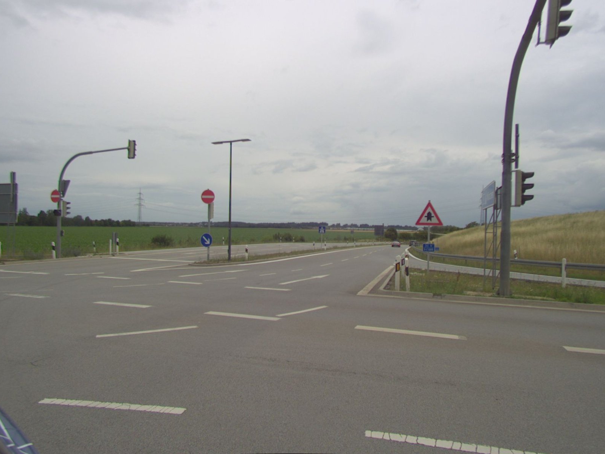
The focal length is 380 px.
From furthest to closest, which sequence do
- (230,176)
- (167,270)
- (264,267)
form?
1. (230,176)
2. (264,267)
3. (167,270)

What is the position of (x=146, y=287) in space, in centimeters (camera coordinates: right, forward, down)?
(-459, 1096, 174)

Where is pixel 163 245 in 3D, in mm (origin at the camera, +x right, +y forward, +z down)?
(-15492, 41663, 1985)

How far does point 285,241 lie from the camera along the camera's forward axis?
75.2 meters

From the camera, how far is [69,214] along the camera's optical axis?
23.0 m

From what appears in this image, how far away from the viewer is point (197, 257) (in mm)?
28012

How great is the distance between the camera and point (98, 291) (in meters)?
10.2

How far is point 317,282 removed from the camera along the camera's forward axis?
13.7 metres

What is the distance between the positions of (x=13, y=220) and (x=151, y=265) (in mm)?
9817

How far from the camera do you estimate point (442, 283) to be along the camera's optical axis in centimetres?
1255

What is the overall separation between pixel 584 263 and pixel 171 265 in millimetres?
24774

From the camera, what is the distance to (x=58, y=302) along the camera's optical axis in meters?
8.33

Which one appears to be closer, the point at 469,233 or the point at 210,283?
the point at 210,283

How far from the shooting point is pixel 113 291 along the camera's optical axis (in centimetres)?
1027

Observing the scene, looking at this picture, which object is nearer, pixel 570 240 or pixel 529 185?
pixel 529 185

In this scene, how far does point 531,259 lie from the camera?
2802 centimetres

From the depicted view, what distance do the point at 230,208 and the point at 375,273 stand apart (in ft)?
30.8

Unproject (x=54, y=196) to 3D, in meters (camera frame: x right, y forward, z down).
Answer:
(-14.93, 22.28, -1.78)

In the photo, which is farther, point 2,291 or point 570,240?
point 570,240

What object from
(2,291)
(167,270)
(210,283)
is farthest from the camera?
(167,270)

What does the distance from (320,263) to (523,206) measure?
1561cm

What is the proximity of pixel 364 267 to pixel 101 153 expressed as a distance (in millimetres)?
16824

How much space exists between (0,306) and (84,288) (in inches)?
119
